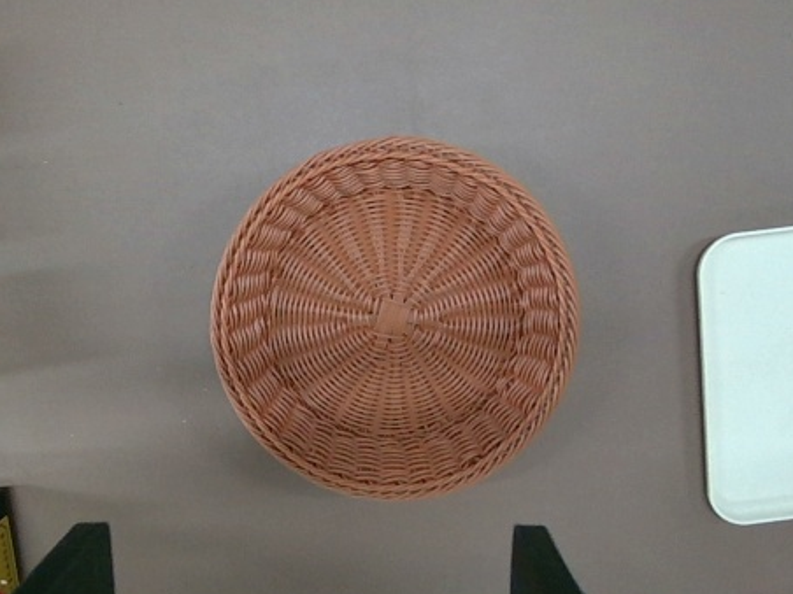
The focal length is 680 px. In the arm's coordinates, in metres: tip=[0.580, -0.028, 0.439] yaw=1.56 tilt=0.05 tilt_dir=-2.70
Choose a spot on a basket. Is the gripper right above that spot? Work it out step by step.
Basket: at (395, 298)
Where the gripper would land: (361, 317)
Gap right in the picture ≈ 0.030 m
Gap up in the picture ≈ 0.016 m
Picture right, in the arm's axes = (cos(yaw), sin(yaw)) = (cos(1.56), sin(1.56)) = (0.011, 1.000)
Picture up, in the arm's axes = (-sin(yaw), cos(yaw)) = (-1.000, 0.011)
Move = gap right · picture right + gap up · picture up = 0.030 · (0.011, 1.000) + 0.016 · (-1.000, 0.011) = (-0.016, 0.030) m
Target = tip + move = (0.580, -0.028) + (-0.016, 0.030) = (0.564, 0.002) m
Length of the move = √((-0.016)² + 0.030²) = 0.034 m
Lined up (within 0.02 m)? 0.034 ≥ 0.02, so no
